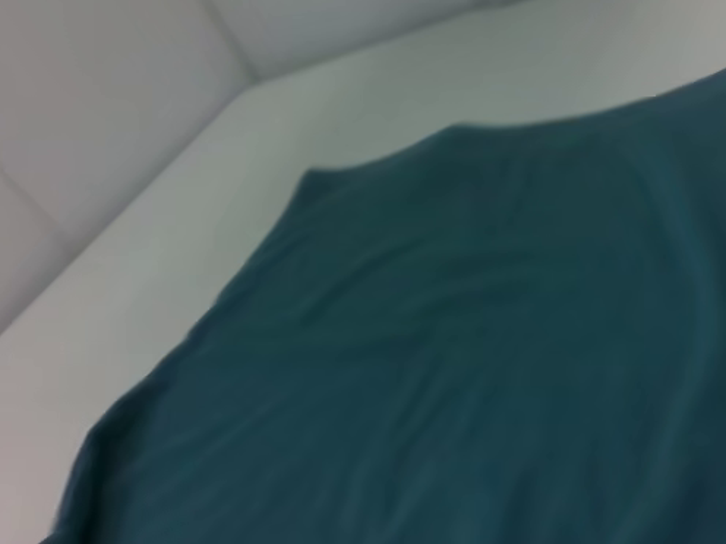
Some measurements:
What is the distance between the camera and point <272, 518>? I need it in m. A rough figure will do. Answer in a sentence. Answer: The camera is separated from point <272, 518> by 0.46 meters.
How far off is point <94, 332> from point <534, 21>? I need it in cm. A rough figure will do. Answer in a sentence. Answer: The distance of point <534, 21> from point <94, 332> is about 51 centimeters.
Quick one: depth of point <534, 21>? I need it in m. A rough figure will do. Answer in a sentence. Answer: From the viewpoint of this photo, point <534, 21> is 0.87 meters away.
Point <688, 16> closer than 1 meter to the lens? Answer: yes
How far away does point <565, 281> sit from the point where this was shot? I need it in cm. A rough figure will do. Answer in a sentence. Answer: The z-distance from the camera to point <565, 281> is 50 centimeters.
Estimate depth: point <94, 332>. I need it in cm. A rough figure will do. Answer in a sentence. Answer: Along the camera's viewing axis, point <94, 332> is 81 centimeters out.
